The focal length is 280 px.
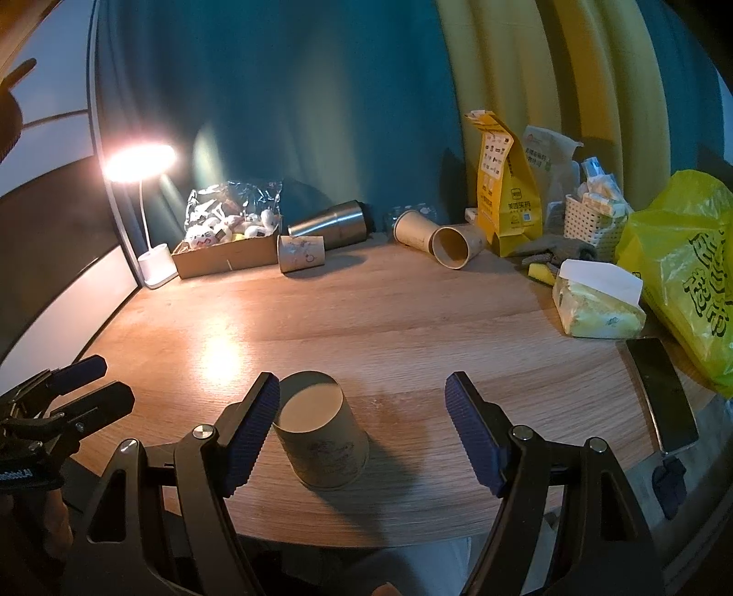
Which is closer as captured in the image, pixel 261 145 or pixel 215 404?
pixel 215 404

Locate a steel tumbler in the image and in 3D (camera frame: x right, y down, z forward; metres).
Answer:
[328, 224], at (-0.072, -0.153, 0.543)

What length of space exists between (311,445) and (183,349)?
0.306m

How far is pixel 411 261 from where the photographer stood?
0.494 meters

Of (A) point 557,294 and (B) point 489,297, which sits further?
(B) point 489,297

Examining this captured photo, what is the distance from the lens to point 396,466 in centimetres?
20.2

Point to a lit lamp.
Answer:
(139, 165)

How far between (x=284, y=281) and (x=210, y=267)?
20.6 cm

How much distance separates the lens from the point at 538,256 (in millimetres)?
380

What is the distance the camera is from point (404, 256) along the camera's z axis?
1.684 ft

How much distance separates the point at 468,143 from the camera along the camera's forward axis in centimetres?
53.9

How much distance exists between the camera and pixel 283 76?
0.430m

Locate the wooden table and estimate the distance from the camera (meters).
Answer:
[390,330], 0.348 meters

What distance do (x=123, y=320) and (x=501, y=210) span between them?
0.777 meters

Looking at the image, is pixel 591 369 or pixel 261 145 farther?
pixel 261 145

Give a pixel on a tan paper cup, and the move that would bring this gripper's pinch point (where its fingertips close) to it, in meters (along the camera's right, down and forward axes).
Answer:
(320,439), offset (-0.029, 0.051, 0.031)

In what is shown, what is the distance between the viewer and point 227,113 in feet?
1.486

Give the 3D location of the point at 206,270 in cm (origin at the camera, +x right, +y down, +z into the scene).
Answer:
(-34.9, -6.7, 54.8)

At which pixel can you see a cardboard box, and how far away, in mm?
(228,257), 535 mm

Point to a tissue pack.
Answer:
[596, 306]

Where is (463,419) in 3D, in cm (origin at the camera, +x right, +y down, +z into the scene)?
(3.7, 4.4, 9.4)

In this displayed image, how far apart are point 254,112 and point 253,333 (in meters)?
0.465

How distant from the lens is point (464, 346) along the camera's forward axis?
1.009 feet
